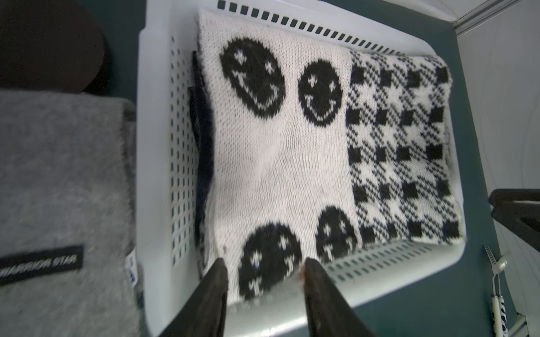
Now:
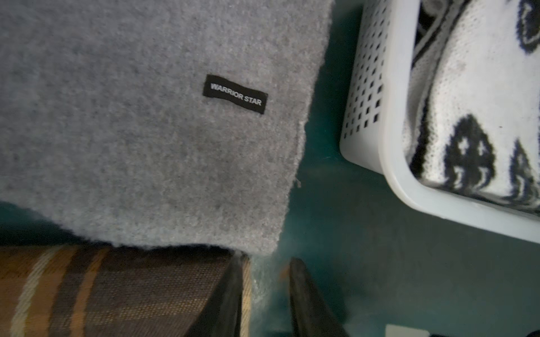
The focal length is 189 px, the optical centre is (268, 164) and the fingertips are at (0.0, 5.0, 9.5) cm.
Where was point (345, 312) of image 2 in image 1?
out of view
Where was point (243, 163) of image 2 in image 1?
[67, 329]
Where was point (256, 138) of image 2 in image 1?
[77, 298]
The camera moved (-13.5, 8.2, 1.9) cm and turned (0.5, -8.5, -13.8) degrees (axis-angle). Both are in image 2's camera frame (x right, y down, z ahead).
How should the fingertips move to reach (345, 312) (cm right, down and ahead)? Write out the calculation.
Same point in image 1: out of view, so can't triangulate
Estimated depth ≈ 20.5 cm
Right of the camera ≈ 8.4 cm
Down from the camera ≈ 15.1 cm
From the fingertips = (right, down, depth) − fingertips = (8.4, 15.1, 20.5) − (0.0, 5.0, 9.5) = (8.4, 10.1, 11.0) cm
Would the fingertips close on that exact spot? no
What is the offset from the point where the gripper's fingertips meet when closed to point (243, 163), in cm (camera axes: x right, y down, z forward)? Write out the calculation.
Same point in image 1: (67, 329)
Lens distortion: small
Without the rotation = (67, 329) rotated by (-0.5, 8.5, 13.8) degrees = (90, 266)
Disparity in x = 90 − 243 = -153 px
Pixels from centre = 90 − 268 = -178 px
Depth = (focal length × move right − pixels from centre × move ahead) ÷ disparity = (189 × (-13.5) − (-178) × 1.9) ÷ (-153) = (-2551.5 − (-338.2)) ÷ (-153) = -2213.3 ÷ (-153) = 14.5 cm
Right of the camera = (x − centre x) × depth ÷ focal length = (243 − 268) × 14.5 ÷ 189 = -1.9 cm
Down from the camera = (y − centre y) × depth ÷ focal length = (163 − 164) × 14.5 ÷ 189 = -0.1 cm
From the fingertips = (right, down, depth) − fingertips = (-1.9, -0.1, 14.5) − (0.0, 5.0, 9.5) = (-1.9, -5.1, 5.0) cm
Would the fingertips close on that exact spot? no
